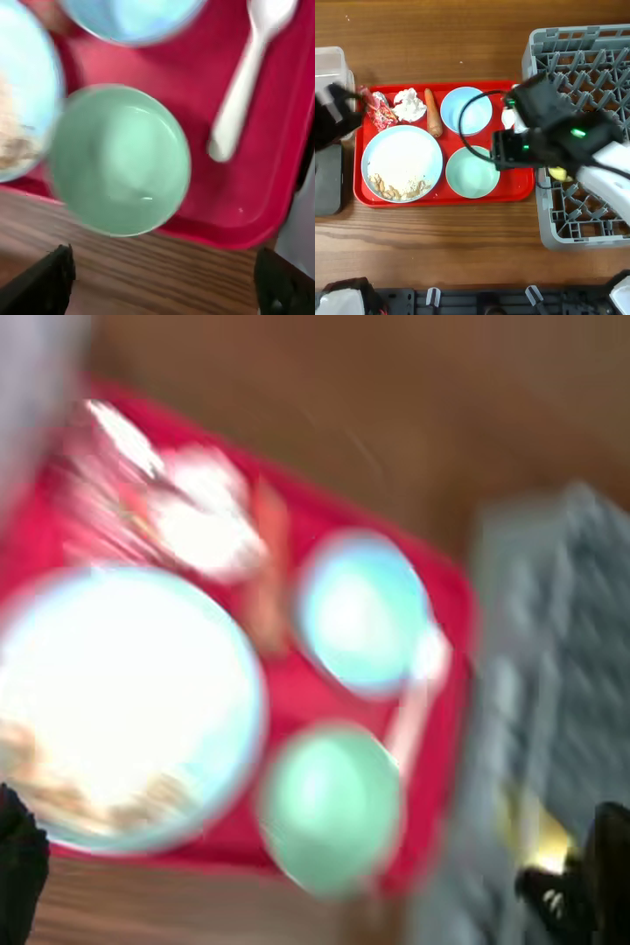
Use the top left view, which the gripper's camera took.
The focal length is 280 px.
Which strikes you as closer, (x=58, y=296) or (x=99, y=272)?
(x=58, y=296)

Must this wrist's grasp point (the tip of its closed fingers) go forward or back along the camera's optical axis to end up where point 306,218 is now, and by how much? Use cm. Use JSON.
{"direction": "forward", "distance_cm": 10.4}

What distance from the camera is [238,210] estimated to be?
0.824ft

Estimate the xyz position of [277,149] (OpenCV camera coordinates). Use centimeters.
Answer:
(10.0, -0.7, 23.5)

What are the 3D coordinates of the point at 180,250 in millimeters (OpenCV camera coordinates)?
(22, 90, 273)

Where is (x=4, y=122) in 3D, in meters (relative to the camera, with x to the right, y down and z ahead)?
(-0.156, -0.036, 0.292)

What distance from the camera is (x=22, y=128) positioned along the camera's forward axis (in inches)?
11.30

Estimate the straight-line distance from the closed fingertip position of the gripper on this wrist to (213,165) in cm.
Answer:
16.6

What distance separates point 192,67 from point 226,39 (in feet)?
0.117

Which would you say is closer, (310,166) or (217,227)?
(310,166)

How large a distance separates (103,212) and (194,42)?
0.549 ft

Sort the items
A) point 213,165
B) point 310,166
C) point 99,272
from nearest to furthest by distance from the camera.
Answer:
point 310,166 < point 213,165 < point 99,272

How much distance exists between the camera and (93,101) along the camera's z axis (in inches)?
9.36

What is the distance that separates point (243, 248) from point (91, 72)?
209 millimetres

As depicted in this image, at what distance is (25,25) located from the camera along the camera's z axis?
26.6cm

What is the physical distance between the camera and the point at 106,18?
0.246 meters

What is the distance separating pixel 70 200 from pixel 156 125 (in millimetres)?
98

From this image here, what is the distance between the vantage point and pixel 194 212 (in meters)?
0.262

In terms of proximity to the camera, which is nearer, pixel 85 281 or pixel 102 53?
pixel 102 53

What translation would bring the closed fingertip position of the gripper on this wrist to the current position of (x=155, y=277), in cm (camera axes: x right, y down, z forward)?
(-0.4, 8.6, 18.9)

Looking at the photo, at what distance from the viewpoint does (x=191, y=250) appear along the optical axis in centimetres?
27.0

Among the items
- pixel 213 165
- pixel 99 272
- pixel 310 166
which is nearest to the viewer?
pixel 310 166

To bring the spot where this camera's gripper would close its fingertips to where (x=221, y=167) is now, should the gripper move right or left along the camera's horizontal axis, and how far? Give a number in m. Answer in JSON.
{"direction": "right", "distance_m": 0.054}

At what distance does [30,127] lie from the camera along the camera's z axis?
285mm

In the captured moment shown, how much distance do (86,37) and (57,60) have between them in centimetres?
3.4

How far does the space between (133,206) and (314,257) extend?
149mm

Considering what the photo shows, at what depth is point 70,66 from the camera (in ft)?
0.895
